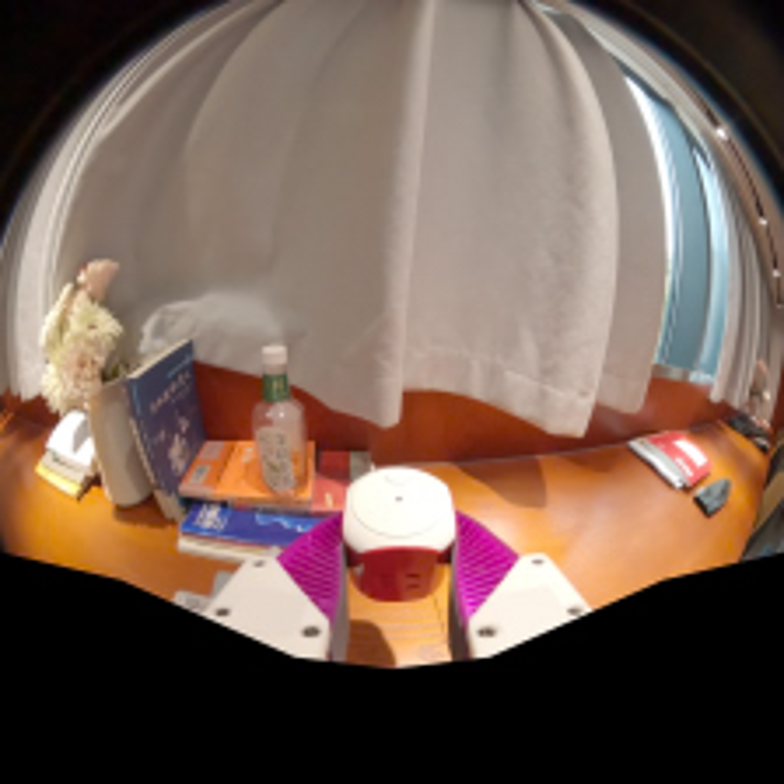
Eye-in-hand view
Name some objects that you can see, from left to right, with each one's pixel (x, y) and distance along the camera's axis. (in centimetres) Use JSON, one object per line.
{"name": "blue book", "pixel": [166, 421], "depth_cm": 33.7}
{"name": "blue book", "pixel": [211, 523], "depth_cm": 34.4}
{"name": "orange book", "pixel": [225, 470], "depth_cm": 41.3}
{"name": "clear glass bottle", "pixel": [278, 421], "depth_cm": 34.1}

